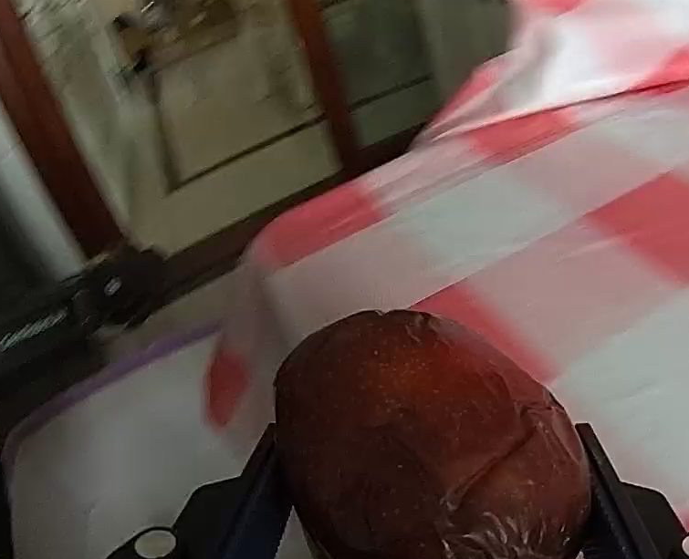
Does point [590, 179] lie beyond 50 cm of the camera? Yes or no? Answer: No.
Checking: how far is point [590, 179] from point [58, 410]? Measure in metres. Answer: 0.420 m.
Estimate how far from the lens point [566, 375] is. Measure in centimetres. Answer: 15.2 cm.
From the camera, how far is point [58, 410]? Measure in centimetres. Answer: 41.3 cm.
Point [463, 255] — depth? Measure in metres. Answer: 0.207 m.
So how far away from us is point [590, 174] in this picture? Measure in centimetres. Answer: 22.4 cm.
